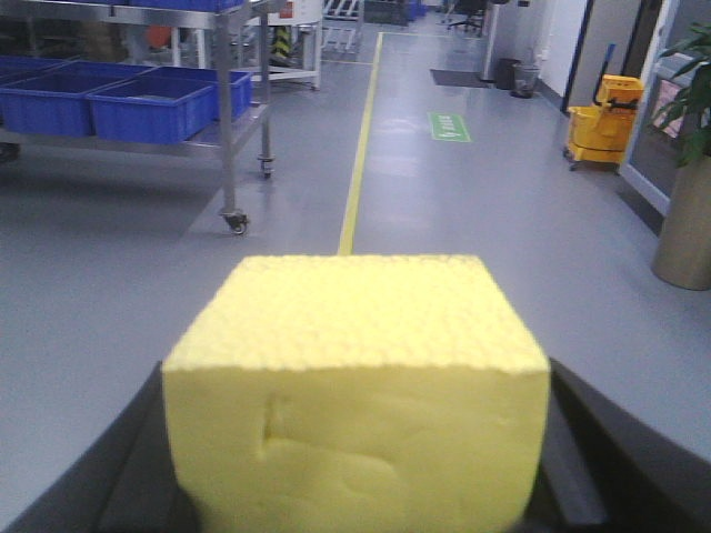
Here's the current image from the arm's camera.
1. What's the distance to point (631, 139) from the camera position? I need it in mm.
2738 millimeters
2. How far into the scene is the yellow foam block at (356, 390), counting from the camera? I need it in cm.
7.8 centimeters
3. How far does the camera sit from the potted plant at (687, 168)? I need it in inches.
78.3 inches
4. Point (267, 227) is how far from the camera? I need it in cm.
241.7 centimeters
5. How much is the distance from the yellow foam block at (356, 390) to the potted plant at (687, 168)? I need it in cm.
227.2 centimeters
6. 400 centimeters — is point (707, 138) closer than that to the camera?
yep
